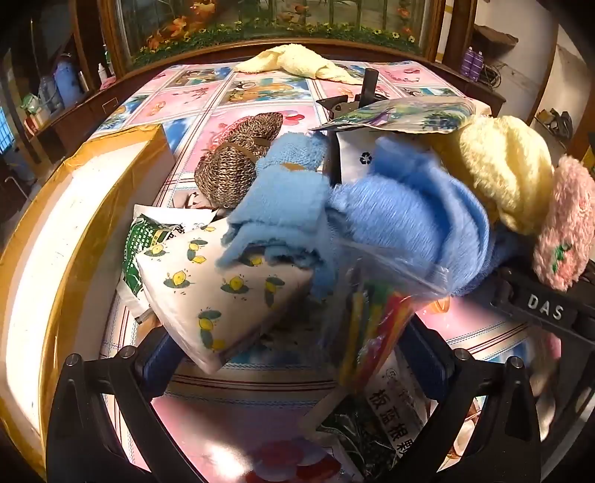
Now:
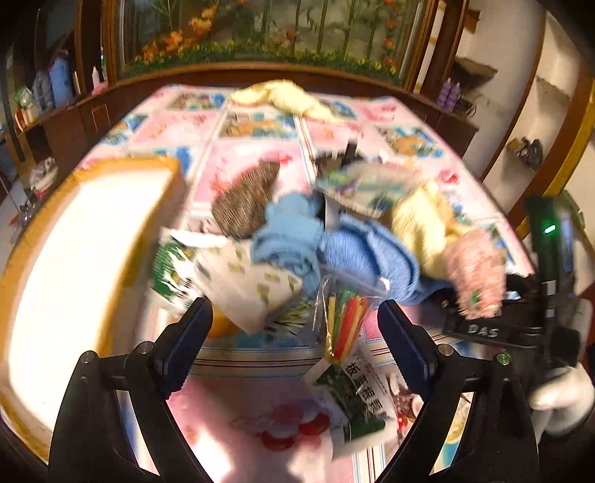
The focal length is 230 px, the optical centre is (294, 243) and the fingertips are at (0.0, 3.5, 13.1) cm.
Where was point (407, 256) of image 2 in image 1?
[474, 212]
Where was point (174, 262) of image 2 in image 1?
[140, 247]
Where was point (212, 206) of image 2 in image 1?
[194, 172]
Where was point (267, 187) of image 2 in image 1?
[263, 142]
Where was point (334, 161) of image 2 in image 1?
[351, 103]
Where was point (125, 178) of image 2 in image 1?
[110, 158]
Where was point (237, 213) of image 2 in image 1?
[218, 175]
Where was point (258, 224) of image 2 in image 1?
[245, 186]
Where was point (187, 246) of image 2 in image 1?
[161, 226]
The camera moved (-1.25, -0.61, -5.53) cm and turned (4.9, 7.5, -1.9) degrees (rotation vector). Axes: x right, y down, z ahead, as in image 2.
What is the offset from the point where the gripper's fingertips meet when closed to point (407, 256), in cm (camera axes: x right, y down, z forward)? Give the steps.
Match in image 1: (474, 212)
Lens distortion: too large to triangulate
Depth by eye: about 14.1 cm
Right of the camera: about 7.6 cm
Down from the camera: about 0.9 cm
From the fingertips = (right, down, depth) - fingertips = (7.6, 0.9, 14.1) - (0.0, 3.5, 13.1) = (7.6, -2.6, 1.0) cm
Between the fingers? no
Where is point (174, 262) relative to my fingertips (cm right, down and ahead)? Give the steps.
Match in image 1: (140, 247)
Lens distortion: too large to triangulate
Depth by eye: about 15.6 cm
Right of the camera: about -9.1 cm
Down from the camera: about 1.4 cm
From the fingertips = (right, down, depth) - fingertips = (-9.1, 1.4, 15.6) - (0.0, 3.5, 13.1) = (-9.1, -2.1, 2.5) cm
Between the fingers? no
